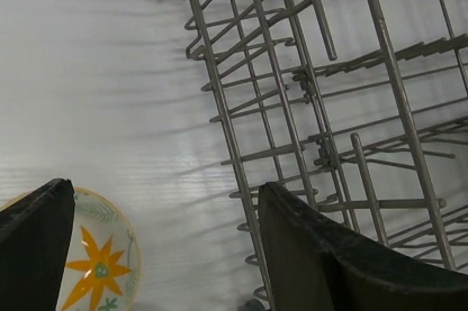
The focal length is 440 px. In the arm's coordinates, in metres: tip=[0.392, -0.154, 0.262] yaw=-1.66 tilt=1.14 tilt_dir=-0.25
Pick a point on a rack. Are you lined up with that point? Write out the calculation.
Rack: pixel (381, 121)
Where the gripper would land if it went straight down: (87, 218)
Gap right in the image ≈ 0.318 m
Gap up in the image ≈ 0.108 m
Image right, in the arm's axes = (cos(yaw), sin(yaw)) = (cos(-1.66), sin(-1.66)) = (-0.089, -0.996)
Image up, in the arm's axes = (-sin(yaw), cos(yaw)) = (0.996, -0.089)
Move = gap right * image right + gap up * image up = 0.318 * (-0.089, -0.996) + 0.108 * (0.996, -0.089) = (0.079, -0.326) m
Goal = tip + move = (0.392, -0.154) + (0.079, -0.326) = (0.471, -0.480) m
Length of the move = sqrt(0.079^2 + (-0.326)^2) = 0.335 m
Lined up (within 0.02 m)? 0.335 >= 0.02, so no
